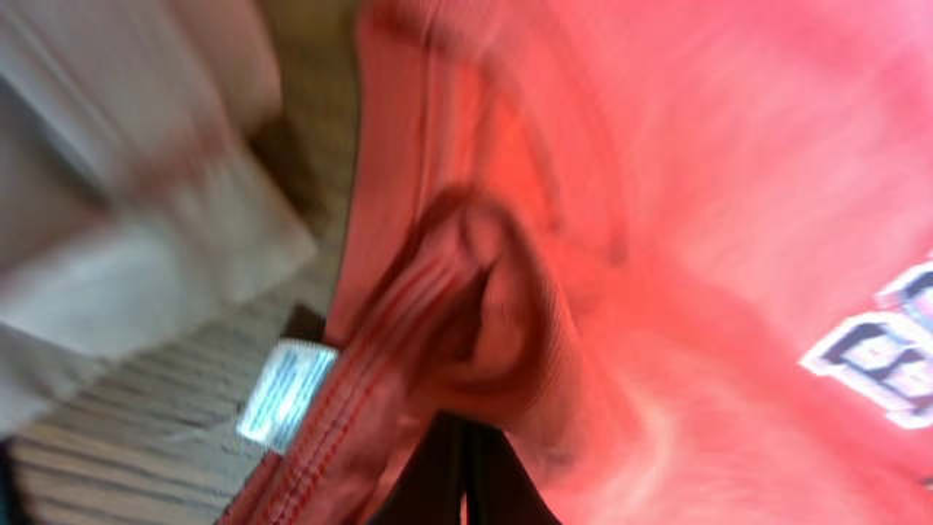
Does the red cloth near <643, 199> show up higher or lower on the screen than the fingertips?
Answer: higher
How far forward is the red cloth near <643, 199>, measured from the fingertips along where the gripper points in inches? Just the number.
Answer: 1.6
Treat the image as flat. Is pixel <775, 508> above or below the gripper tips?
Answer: below
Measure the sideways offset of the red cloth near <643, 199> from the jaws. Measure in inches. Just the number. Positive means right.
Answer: 1.7
